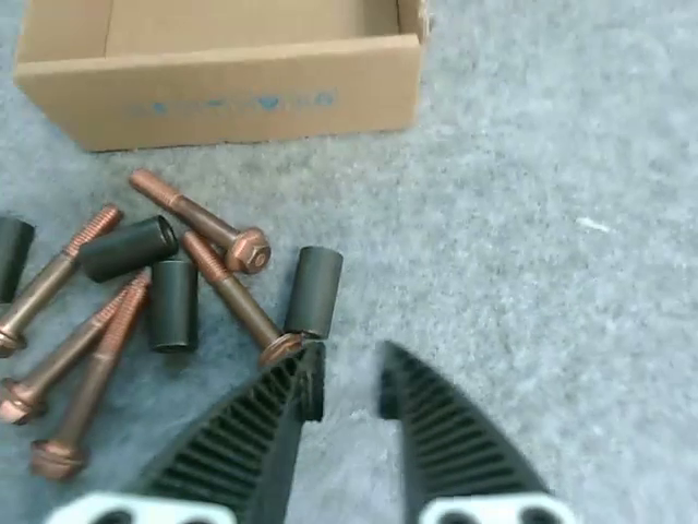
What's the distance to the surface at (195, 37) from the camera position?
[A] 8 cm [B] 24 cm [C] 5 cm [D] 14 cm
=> [B] 24 cm
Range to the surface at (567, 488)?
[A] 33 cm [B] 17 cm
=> [B] 17 cm
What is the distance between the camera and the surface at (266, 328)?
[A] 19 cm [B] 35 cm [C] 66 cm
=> [A] 19 cm
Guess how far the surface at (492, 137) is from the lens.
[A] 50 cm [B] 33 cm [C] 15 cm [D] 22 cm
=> [D] 22 cm
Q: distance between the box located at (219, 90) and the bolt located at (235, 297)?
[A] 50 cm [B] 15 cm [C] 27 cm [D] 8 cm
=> [D] 8 cm
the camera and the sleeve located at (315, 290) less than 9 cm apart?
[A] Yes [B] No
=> [B] No
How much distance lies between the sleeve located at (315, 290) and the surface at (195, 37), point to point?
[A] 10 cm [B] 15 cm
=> [B] 15 cm
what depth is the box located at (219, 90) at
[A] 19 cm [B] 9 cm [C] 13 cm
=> [A] 19 cm
